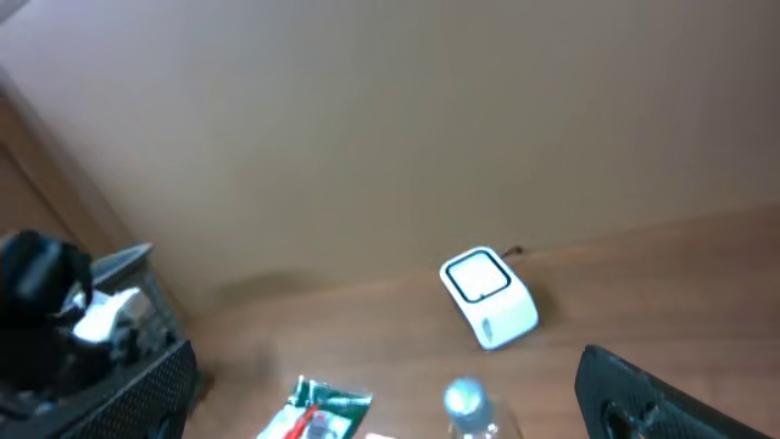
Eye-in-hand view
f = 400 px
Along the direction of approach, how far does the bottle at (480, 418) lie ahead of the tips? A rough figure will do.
12 centimeters
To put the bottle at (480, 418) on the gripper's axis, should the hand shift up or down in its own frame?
Down
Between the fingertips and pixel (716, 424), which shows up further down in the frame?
Pixel (716, 424)
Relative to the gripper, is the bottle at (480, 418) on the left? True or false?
False
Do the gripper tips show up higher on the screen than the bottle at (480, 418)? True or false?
True
